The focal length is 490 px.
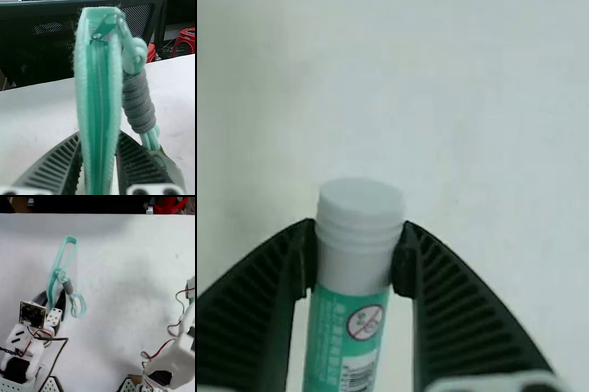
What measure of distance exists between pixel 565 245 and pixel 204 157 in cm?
15.4

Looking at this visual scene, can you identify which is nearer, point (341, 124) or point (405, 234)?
point (405, 234)

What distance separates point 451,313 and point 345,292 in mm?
36

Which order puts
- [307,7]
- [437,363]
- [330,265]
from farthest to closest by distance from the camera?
[307,7] > [330,265] > [437,363]

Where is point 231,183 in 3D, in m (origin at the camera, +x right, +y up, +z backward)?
(-0.065, 0.005, -0.198)

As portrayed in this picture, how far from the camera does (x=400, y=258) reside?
0.131 m

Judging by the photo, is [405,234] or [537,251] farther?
[537,251]

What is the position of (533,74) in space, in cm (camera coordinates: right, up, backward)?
(5.2, 4.5, -18.4)

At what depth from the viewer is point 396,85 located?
184mm

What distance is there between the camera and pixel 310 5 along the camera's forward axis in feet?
0.565

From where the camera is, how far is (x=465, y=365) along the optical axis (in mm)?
92

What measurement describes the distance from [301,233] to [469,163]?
0.287 feet

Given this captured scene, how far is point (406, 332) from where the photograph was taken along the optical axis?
0.745 feet

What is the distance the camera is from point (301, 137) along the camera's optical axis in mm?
191

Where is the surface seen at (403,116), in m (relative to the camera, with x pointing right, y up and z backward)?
(0.004, 0.030, -0.189)

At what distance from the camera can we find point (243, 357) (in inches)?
3.62

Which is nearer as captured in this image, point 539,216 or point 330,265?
point 330,265

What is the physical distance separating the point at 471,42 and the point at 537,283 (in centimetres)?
10.9

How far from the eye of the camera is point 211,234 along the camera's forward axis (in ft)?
0.676

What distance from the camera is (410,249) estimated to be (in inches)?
5.10

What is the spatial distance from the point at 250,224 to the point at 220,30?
0.078 metres

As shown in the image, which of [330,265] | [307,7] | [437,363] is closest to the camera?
[437,363]

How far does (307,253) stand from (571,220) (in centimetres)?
12.4
